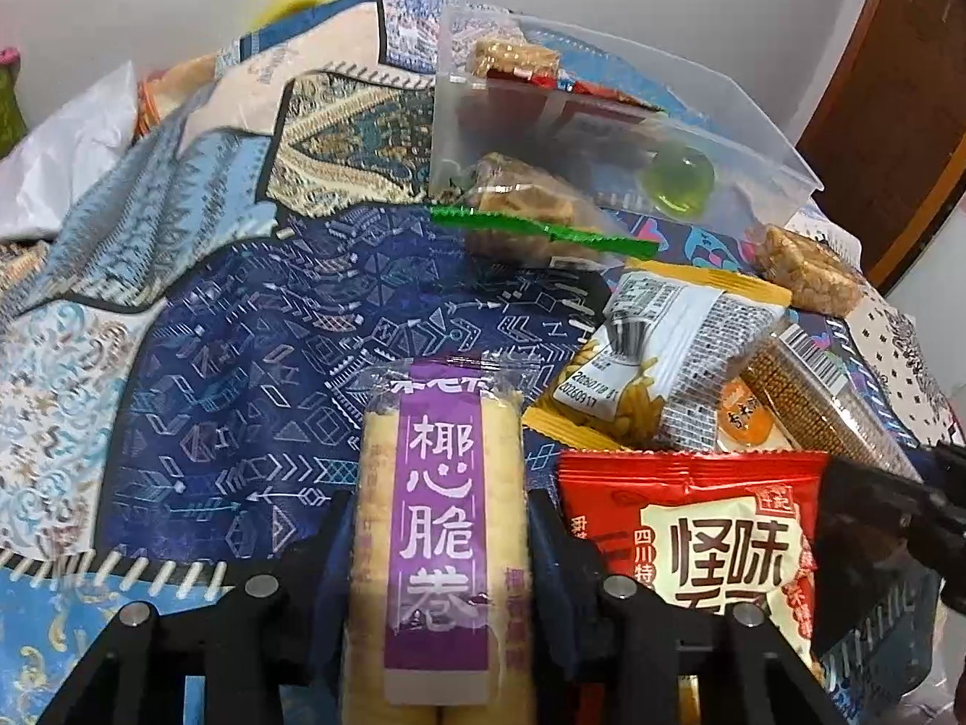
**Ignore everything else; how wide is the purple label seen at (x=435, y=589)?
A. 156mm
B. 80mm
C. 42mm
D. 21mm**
D

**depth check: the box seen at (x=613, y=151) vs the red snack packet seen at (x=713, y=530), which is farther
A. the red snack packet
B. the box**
B

